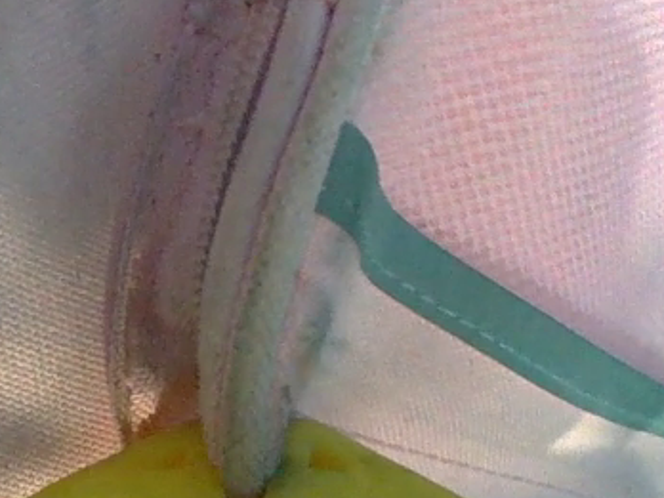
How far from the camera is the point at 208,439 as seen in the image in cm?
8.3

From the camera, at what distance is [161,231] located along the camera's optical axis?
0.089 m

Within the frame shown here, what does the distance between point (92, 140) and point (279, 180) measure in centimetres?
2.4

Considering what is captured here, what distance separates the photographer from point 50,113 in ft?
0.263

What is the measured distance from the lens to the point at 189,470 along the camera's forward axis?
3.07 inches

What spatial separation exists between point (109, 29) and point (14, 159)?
0.019 metres

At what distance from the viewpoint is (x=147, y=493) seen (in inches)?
2.85

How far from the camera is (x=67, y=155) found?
0.083 meters

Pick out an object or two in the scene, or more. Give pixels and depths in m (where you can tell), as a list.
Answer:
- student bag (10, 214): 0.080 m
- pink mesh panel (582, 62)
- slanting grey-green strip (487, 319)

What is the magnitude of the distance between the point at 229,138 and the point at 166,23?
1.7 cm

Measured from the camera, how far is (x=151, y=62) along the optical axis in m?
0.086

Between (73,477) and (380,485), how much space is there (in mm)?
31

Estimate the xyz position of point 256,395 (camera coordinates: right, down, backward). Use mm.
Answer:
(-8, 15, -79)

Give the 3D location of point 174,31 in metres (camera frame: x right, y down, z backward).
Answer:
(-0.019, -0.026, -0.087)

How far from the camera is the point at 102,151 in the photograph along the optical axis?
0.086 metres
